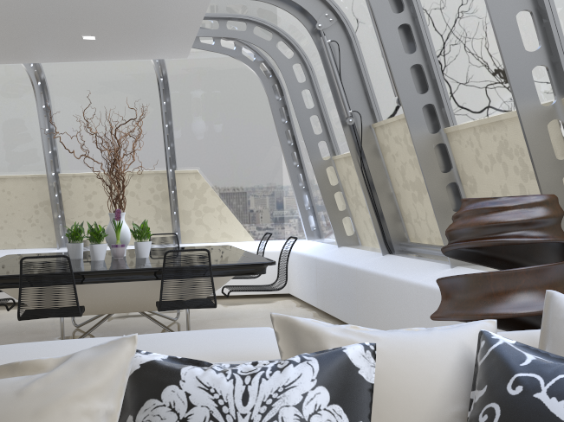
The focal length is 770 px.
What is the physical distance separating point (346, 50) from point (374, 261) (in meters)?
1.91

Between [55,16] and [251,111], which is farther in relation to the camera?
[251,111]

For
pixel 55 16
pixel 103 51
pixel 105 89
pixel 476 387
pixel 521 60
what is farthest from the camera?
pixel 105 89

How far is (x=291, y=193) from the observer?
10402 millimetres

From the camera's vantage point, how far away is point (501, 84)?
183 inches

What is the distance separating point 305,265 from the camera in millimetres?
9035

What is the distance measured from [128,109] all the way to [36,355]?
8398 millimetres

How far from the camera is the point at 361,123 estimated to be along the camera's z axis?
22.4ft

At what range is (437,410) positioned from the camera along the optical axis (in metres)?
1.68

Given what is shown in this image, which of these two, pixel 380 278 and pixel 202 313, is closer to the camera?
pixel 380 278

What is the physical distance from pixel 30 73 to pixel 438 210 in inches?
242

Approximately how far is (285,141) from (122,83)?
221 centimetres

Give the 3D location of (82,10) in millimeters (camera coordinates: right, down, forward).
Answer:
(-1664, -1678, 6568)

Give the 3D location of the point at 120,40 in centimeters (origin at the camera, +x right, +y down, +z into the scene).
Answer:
(-159, -169, 774)

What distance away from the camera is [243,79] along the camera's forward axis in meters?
9.95

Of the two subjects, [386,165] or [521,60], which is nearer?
[521,60]

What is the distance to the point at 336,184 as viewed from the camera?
28.1 feet

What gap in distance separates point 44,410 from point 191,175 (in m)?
8.91

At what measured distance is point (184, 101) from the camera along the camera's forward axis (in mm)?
10089

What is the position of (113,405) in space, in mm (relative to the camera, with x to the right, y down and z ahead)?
(-337, 389, 1549)

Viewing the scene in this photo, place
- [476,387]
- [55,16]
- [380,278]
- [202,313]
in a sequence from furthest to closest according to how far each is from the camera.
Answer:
[202,313], [55,16], [380,278], [476,387]

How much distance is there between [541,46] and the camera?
3.98 meters

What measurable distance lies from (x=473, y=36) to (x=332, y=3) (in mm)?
2262
